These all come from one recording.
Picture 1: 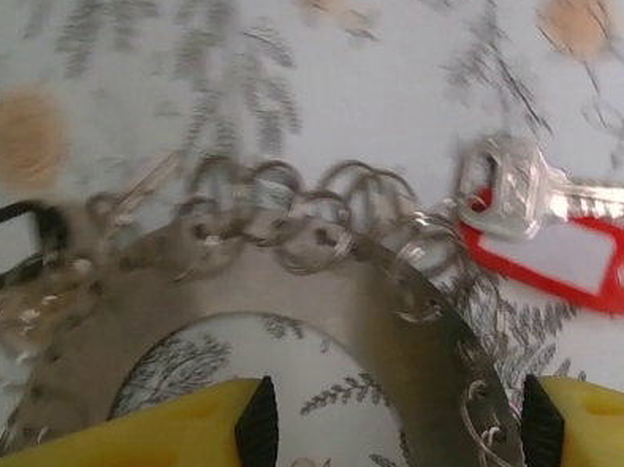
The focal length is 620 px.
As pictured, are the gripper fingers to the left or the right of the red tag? Left
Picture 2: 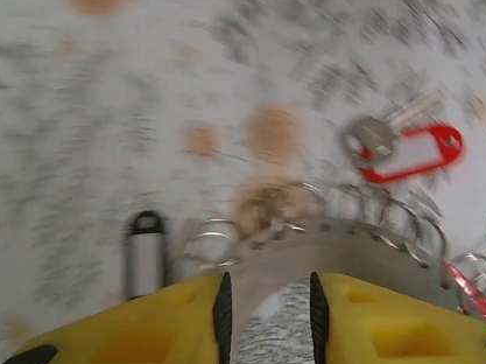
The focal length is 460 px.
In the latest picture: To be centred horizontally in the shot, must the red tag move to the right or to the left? Left
